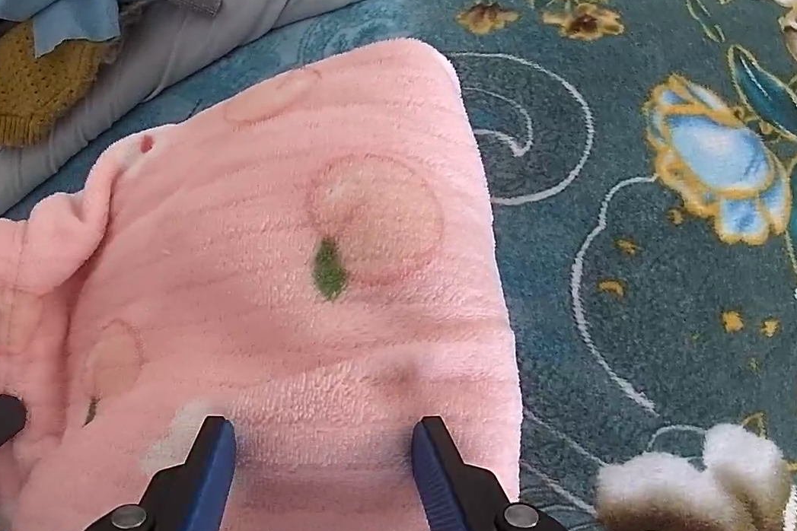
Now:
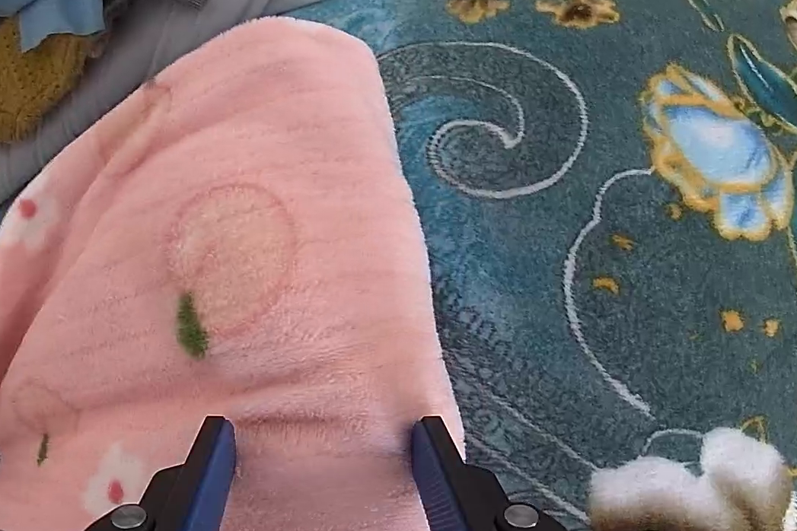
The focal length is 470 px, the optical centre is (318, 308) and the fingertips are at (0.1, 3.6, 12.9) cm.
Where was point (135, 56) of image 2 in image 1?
[149, 63]
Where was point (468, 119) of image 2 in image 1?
[479, 128]
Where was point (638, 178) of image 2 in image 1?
[641, 185]
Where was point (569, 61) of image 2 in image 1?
[575, 72]
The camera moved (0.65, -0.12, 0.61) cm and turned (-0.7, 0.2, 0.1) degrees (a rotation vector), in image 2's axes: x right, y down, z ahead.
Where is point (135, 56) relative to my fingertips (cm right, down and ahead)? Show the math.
Match in image 1: (149, 63)
Lens distortion: too large to triangulate
Depth by eye ≈ 25.7 cm
Right of the camera ≈ -11.9 cm
Down from the camera ≈ -16.4 cm
From the fingertips = (right, down, depth) - fingertips = (-11.9, -16.4, 25.7) - (0.1, 3.6, 12.9) = (-12.0, -20.0, 12.8) cm
If I closed now, would that point be between the fingertips? no
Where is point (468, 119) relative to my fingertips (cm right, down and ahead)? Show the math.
Match in image 1: (479, 128)
Lens distortion: too large to triangulate
Depth by eye ≈ 18.6 cm
Right of the camera ≈ 6.6 cm
Down from the camera ≈ -8.3 cm
From the fingertips = (right, down, depth) - fingertips = (6.6, -8.3, 18.6) - (0.1, 3.6, 12.9) = (6.5, -11.9, 5.7) cm
If I closed now, would that point be between the fingertips? no
